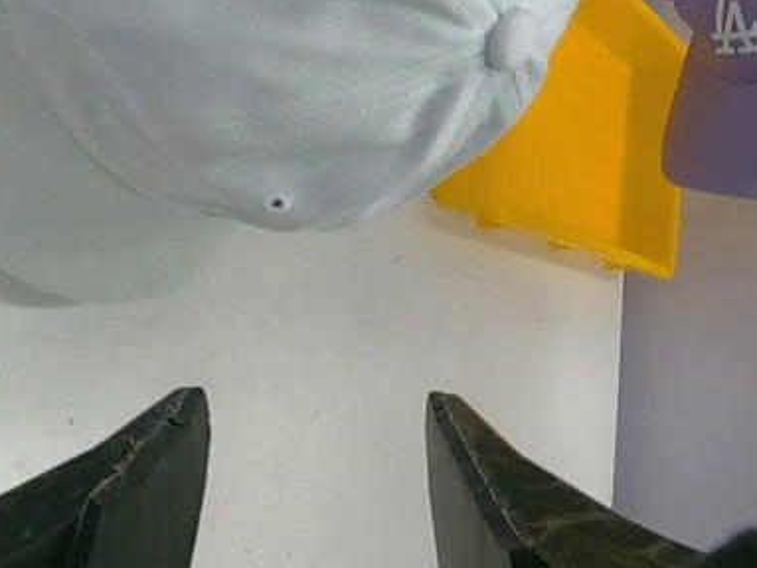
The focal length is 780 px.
Suppose a light puff of air blows the hat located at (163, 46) slightly toward the camera's left. Do the hat and the white brim end up further apart or closer together? Answer: Closer together
If this picture were projected onto a translucent screen, which side would the white brim be on for someone watching from behind it: right or left? Answer: Right
If a level laser beam moves downward across the image from its top, which of the white brim or the hat does it cross first? Answer: The hat
Which image direction, left or right, takes a centred tool away from the hat? Answer: Right
